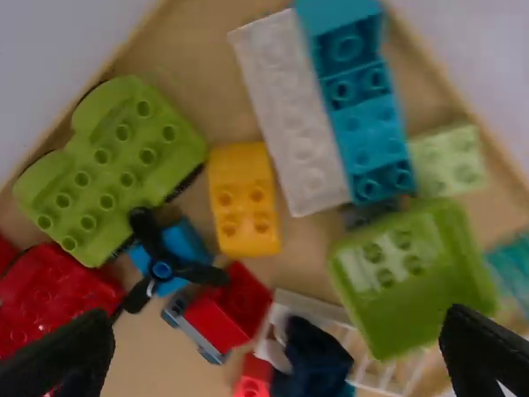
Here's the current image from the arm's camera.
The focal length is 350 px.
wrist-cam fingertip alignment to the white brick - 0.7cm right, then 3.8cm up.
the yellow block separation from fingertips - 9.0cm.
